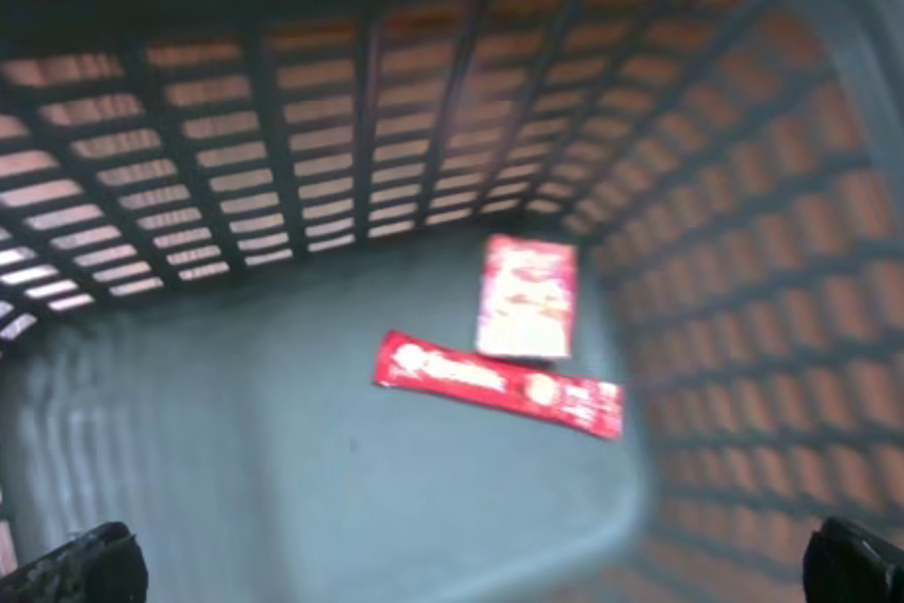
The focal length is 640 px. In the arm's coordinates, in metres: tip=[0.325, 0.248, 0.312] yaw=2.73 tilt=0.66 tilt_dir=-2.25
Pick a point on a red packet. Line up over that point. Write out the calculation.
Red packet: at (576, 402)
Where the gripper would land: (374, 475)
Gap right in the image: about 0.123 m
Gap up in the image: about 0.045 m
Image right, in the arm's axes = (cos(yaw), sin(yaw)) = (cos(2.73), sin(2.73)) = (-0.916, 0.400)
Image up, in the arm's axes = (-sin(yaw), cos(yaw)) = (-0.400, -0.916)
Move = gap right * image right + gap up * image up = 0.123 * (-0.916, 0.400) + 0.045 * (-0.400, -0.916) = (-0.131, 0.008) m
New position = tip + move = (0.325, 0.248) + (-0.131, 0.008) = (0.194, 0.256) m
Distance to move = sqrt((-0.131)^2 + 0.008^2) = 0.131 m
Lined up already (within 0.02 m)? 0.131 >= 0.02, so no
